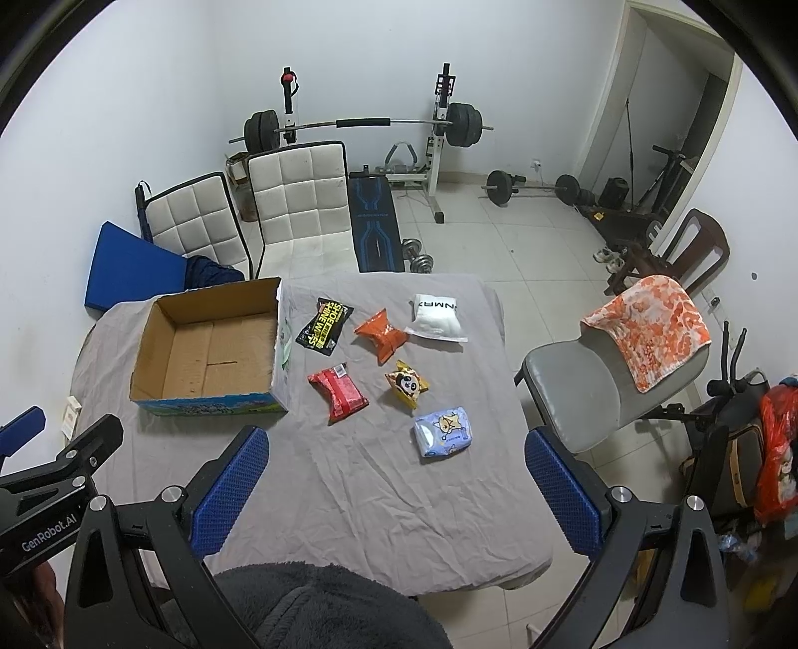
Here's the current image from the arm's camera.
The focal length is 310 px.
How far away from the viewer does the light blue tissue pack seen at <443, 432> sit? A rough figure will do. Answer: Around 52 centimetres
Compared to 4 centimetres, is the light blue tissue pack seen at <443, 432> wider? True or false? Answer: True
